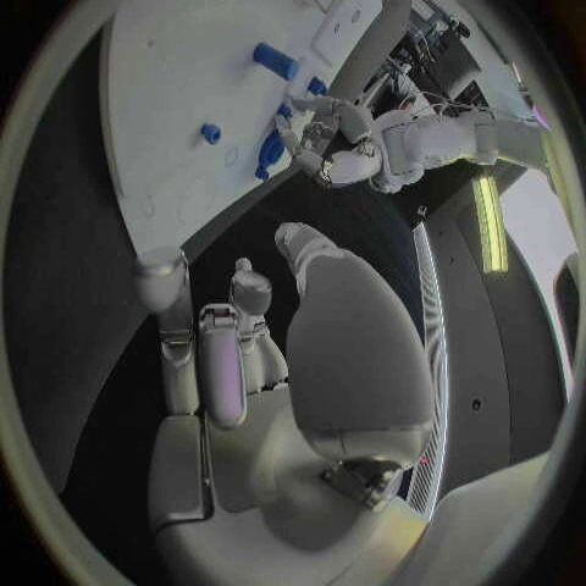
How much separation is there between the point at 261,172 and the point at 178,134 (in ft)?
0.66

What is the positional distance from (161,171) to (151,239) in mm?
70

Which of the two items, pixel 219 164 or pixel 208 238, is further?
pixel 208 238

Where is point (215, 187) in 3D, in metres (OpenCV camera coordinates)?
(-0.100, -0.115, 0.193)

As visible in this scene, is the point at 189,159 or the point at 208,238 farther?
the point at 208,238

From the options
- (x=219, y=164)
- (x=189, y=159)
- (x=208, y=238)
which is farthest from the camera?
(x=208, y=238)

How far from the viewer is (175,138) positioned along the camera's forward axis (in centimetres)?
8.5

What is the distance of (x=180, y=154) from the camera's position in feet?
0.33

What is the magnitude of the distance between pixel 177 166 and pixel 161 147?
0.03 meters

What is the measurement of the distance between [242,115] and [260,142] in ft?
0.26

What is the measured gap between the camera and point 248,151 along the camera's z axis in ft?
0.67

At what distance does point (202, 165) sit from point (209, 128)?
0.05 meters

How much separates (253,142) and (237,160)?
1.28 inches

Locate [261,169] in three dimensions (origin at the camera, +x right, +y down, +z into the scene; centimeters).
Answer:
(-4.9, -18.0, 26.3)

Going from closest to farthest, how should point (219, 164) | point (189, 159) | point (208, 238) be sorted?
1. point (189, 159)
2. point (219, 164)
3. point (208, 238)

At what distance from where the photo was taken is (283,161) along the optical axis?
1.165 feet

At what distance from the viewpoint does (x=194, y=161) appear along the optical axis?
127 millimetres

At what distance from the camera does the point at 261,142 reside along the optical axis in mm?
214

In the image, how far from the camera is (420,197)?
2097mm

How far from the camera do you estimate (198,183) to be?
0.513 ft

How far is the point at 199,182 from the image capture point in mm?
157

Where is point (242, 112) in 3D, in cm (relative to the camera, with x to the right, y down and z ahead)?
(-5.1, -15.8, 13.4)
